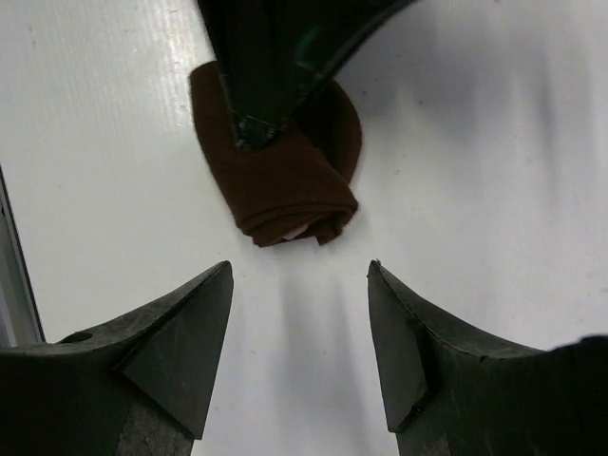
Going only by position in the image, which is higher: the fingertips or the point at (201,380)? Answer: the fingertips
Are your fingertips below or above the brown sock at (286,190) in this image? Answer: below
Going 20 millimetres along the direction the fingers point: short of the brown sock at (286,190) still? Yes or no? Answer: yes
